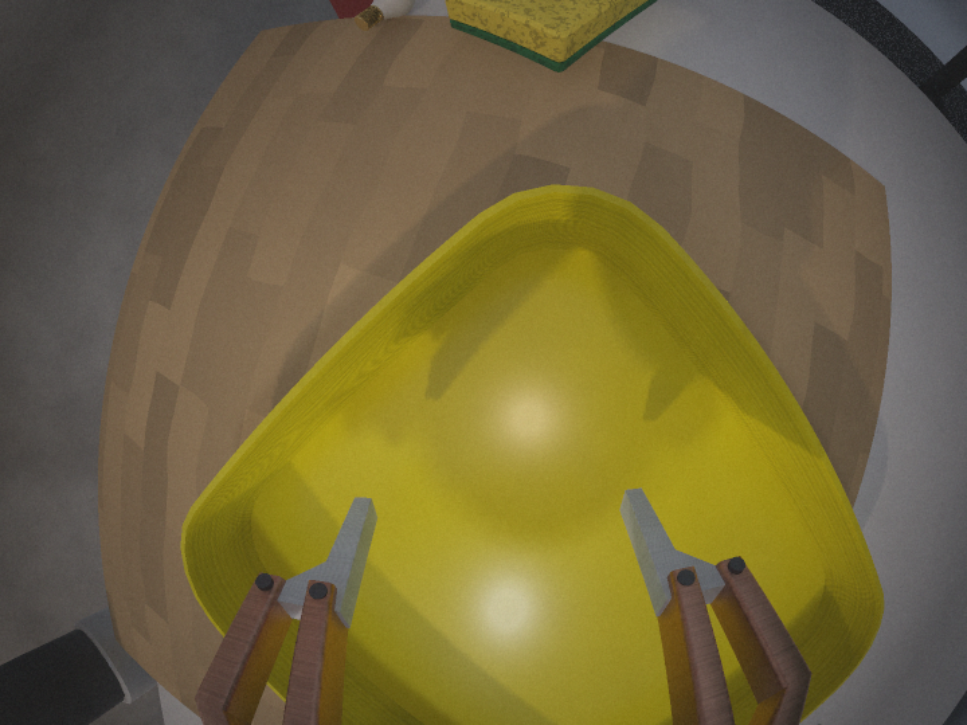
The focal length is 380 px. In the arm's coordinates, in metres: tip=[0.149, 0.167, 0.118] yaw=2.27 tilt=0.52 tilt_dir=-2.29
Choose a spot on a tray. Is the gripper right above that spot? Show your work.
Tray: pixel (532, 475)
Where the gripper would land: (503, 487)
Offset right in the image ≈ 0.010 m
Offset up in the image ≈ 0.004 m
Image right, in the arm's axes = (cos(yaw), sin(yaw)) = (cos(2.27), sin(2.27)) = (-0.644, 0.765)
Image up, in the arm's axes = (-sin(yaw), cos(yaw)) = (-0.765, -0.644)
Move = offset right * image right + offset up * image up = 0.010 * (-0.644, 0.765) + 0.004 * (-0.765, -0.644) = (-0.010, 0.005) m
Goal = tip + move = (0.149, 0.167) + (-0.010, 0.005) = (0.139, 0.172) m
Distance to move = sqrt((-0.010)^2 + 0.005^2) = 0.011 m
Lined up (within 0.02 m)? 0.011 < 0.02, so yes
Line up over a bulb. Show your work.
Bulb: pixel (383, 12)
Where the gripper would land: (503, 487)
Offset right in the image ≈ -0.053 m
Offset up in the image ≈ 0.232 m
Image right, in the arm's axes = (cos(yaw), sin(yaw)) = (cos(2.27), sin(2.27)) = (-0.644, 0.765)
Image up, in the arm's axes = (-sin(yaw), cos(yaw)) = (-0.765, -0.644)
Move = offset right * image right + offset up * image up = -0.053 * (-0.644, 0.765) + 0.232 * (-0.765, -0.644) = (-0.143, -0.190) m
Goal = tip + move = (0.149, 0.167) + (-0.143, -0.190) = (0.006, -0.023) m
Distance to move = sqrt((-0.143)^2 + (-0.190)^2) = 0.238 m
Already lined up (within 0.02 m)? 0.238 >= 0.02, so no
